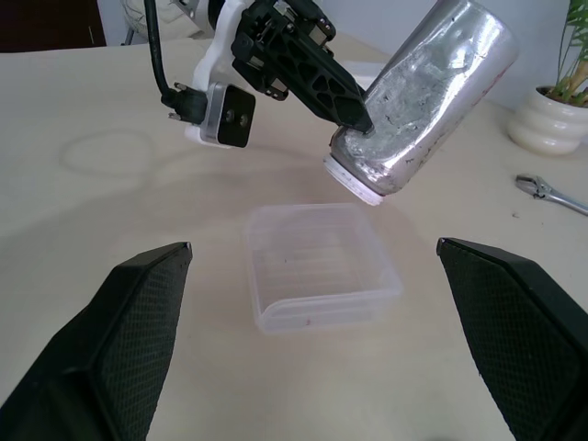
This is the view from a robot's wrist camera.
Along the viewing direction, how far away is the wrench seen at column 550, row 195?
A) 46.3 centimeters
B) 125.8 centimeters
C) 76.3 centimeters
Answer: A
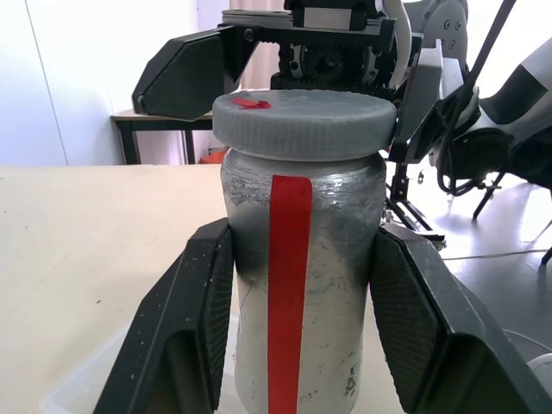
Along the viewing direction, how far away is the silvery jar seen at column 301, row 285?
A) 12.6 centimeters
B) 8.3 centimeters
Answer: B
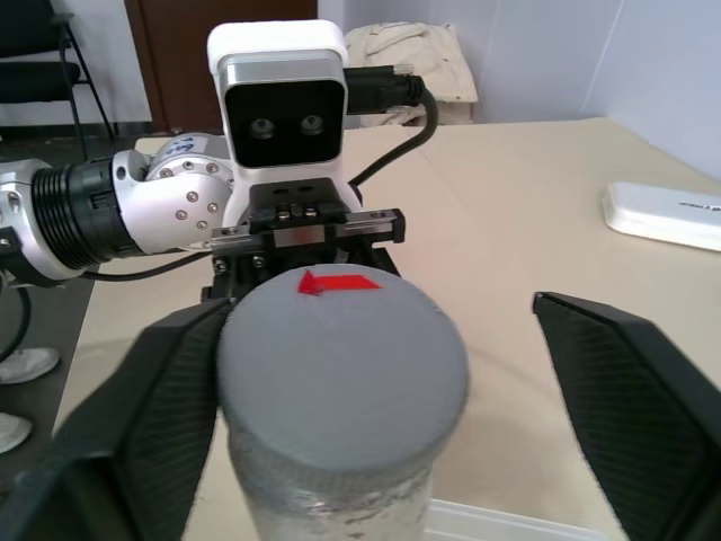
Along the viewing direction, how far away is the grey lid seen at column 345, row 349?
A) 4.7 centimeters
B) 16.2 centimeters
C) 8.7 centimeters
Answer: C
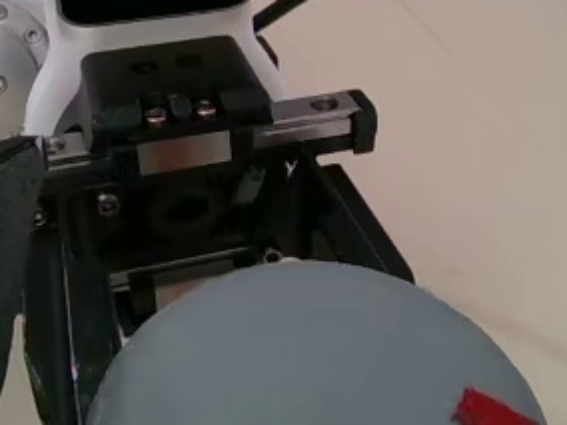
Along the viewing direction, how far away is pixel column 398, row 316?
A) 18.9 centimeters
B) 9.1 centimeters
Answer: B
